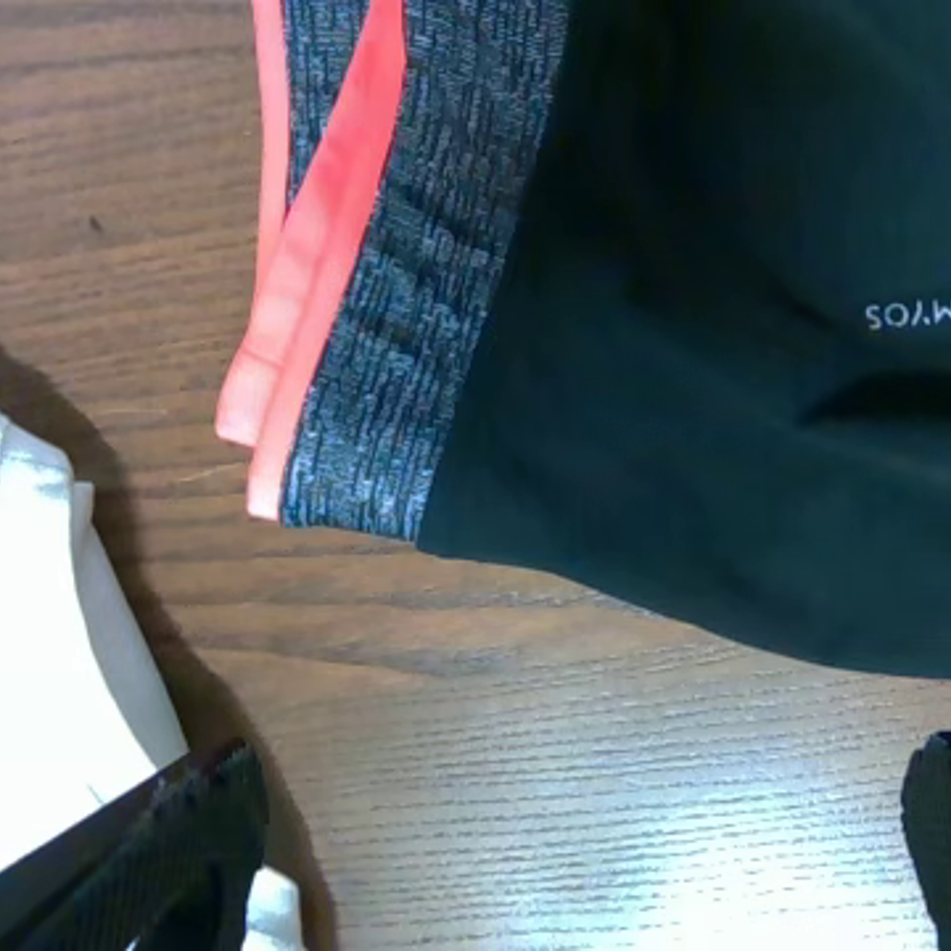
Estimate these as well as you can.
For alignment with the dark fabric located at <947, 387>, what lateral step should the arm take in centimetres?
10.1 cm right

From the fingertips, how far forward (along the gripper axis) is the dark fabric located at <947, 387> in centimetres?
about 15.5 cm

